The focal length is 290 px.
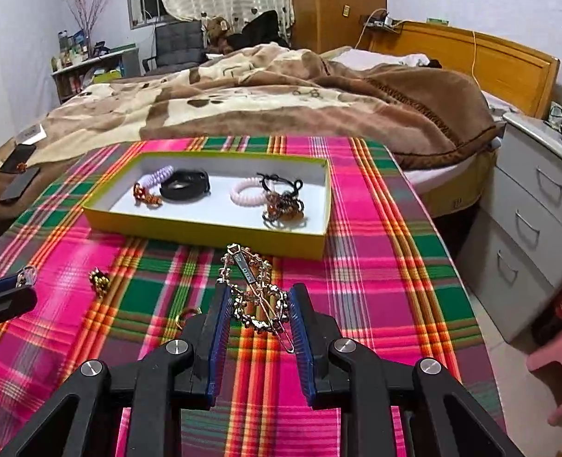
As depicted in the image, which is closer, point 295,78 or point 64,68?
point 295,78

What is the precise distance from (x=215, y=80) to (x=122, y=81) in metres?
0.807

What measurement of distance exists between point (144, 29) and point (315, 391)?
2961 millimetres

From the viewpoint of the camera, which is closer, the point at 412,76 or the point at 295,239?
the point at 295,239

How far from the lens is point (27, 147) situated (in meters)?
0.620

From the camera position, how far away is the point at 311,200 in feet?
1.122

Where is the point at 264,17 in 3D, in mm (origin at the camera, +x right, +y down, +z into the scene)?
(-106, -1912, 2068)

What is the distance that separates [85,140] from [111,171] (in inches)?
16.28

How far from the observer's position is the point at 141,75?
6.750ft

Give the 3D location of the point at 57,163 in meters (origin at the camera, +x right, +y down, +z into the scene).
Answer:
(-0.602, -0.174, 0.582)

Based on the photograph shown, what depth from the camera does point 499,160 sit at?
2.089 feet

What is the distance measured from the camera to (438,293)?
0.233 metres

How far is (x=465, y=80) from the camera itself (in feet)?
2.127

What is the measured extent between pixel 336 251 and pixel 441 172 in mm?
538

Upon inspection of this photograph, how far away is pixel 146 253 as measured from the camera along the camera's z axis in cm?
27.1

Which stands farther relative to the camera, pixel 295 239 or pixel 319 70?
pixel 319 70

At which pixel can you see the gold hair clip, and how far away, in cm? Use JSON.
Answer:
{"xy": [255, 294], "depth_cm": 13.0}

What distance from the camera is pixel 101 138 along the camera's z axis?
2.195ft
